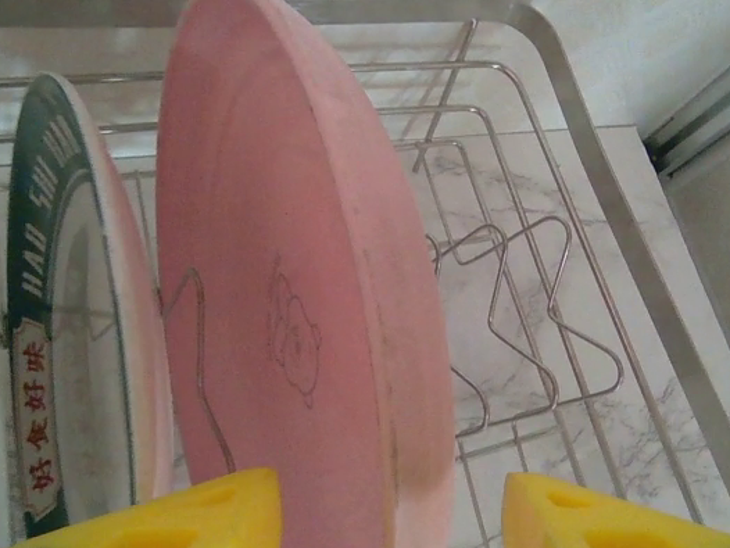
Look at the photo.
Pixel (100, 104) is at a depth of 25 cm.
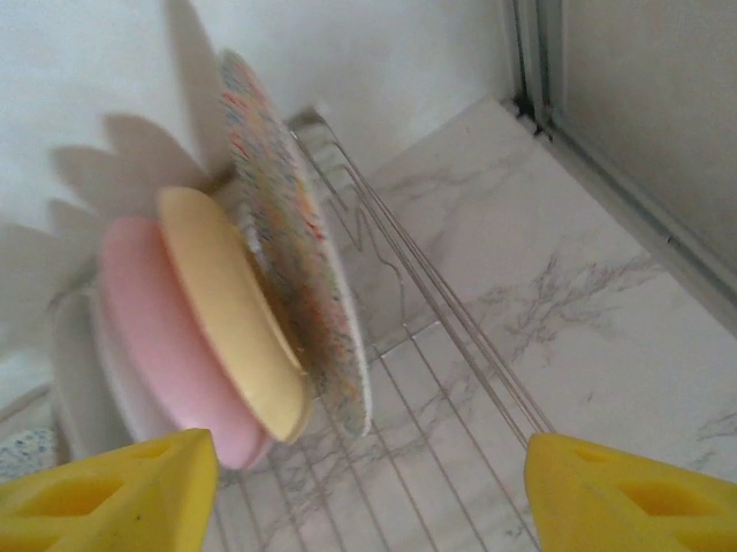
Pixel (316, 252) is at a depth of 24 cm.
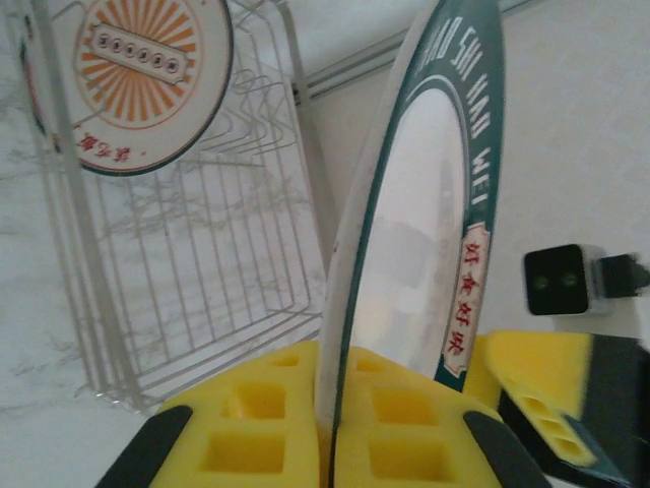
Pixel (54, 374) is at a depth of 31 cm.
